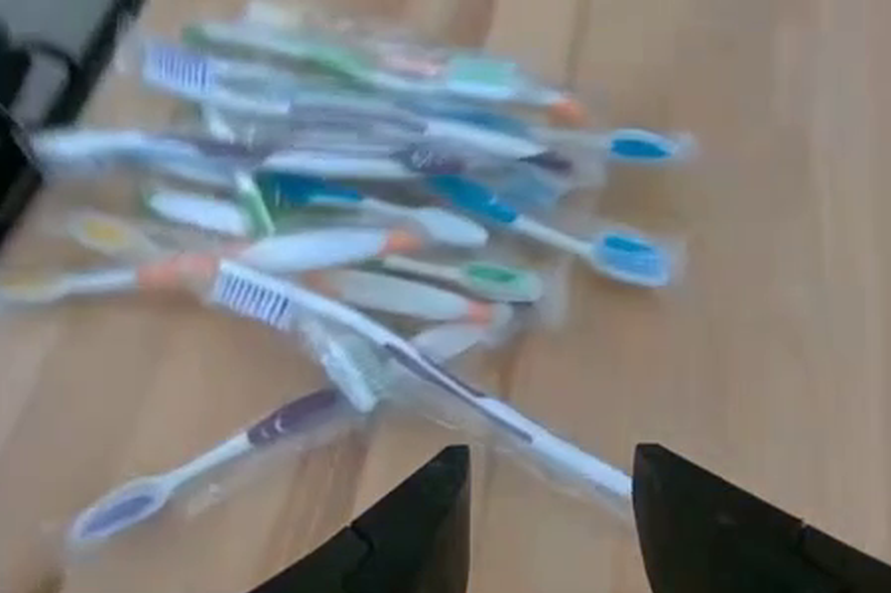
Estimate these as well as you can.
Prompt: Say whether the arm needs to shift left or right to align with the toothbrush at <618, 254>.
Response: right

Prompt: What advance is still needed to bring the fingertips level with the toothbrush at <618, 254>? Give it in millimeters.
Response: 164

